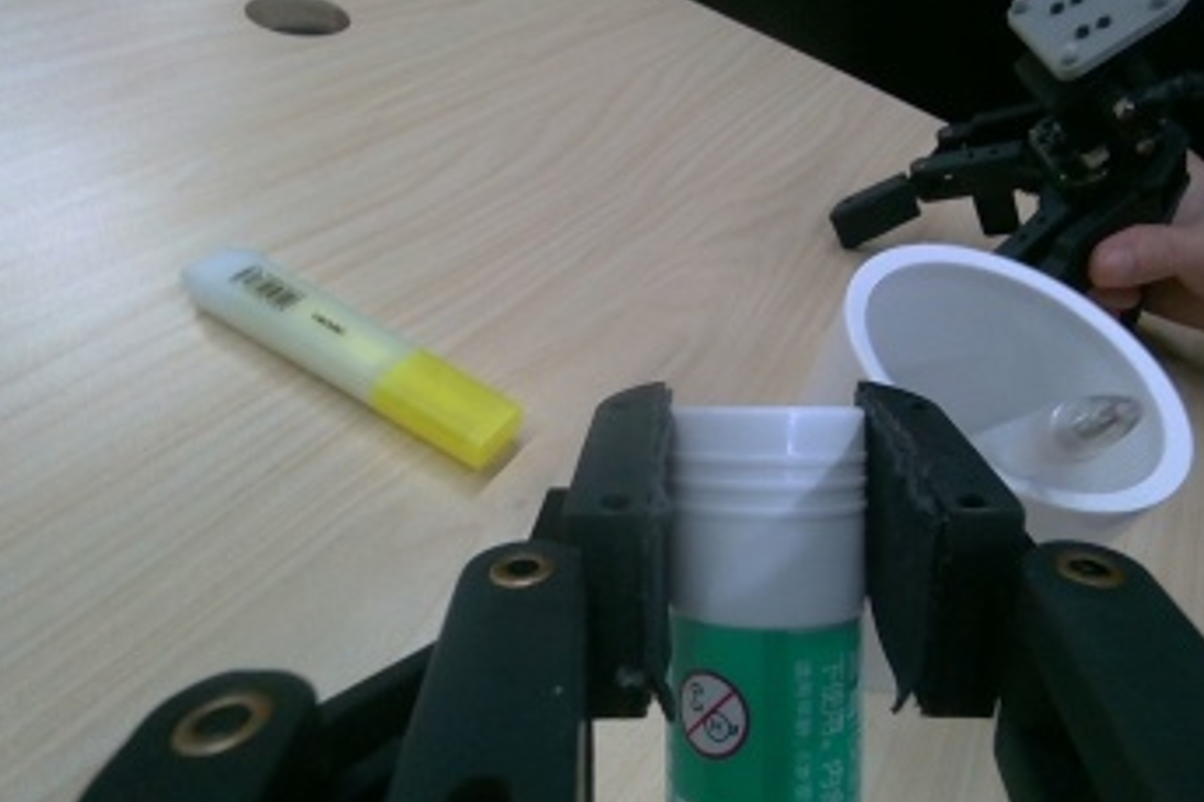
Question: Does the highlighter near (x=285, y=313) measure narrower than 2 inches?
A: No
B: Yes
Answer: B

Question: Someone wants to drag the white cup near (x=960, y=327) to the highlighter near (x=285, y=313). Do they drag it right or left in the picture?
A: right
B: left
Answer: B

